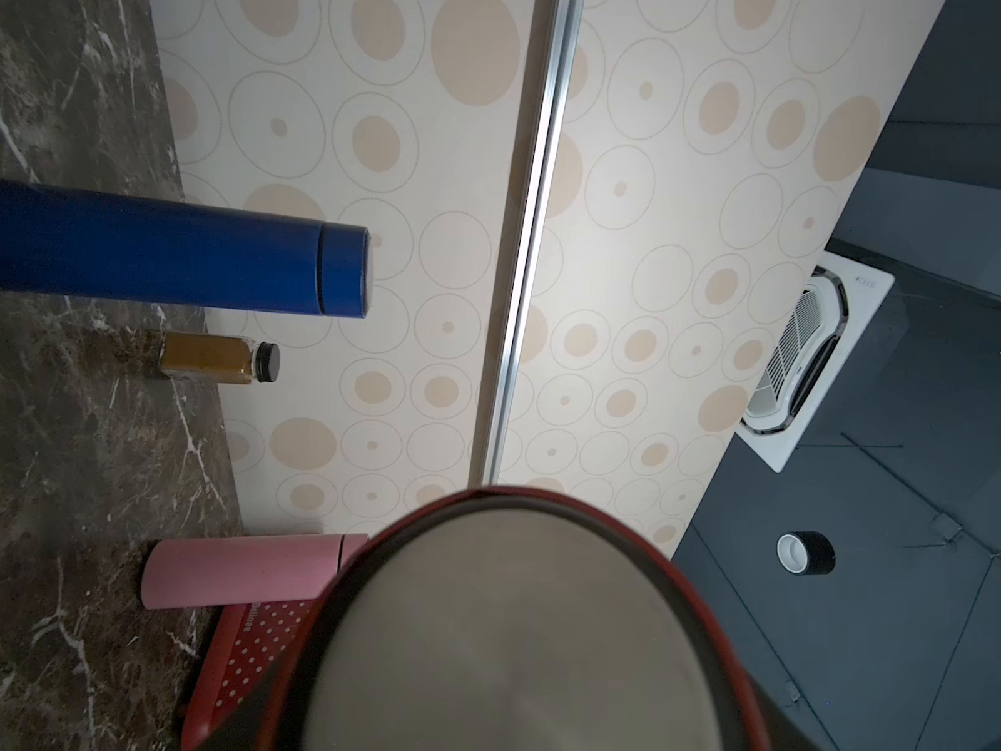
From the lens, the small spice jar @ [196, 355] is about 44.7 cm away.
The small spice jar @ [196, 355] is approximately 4.6 cm in width.
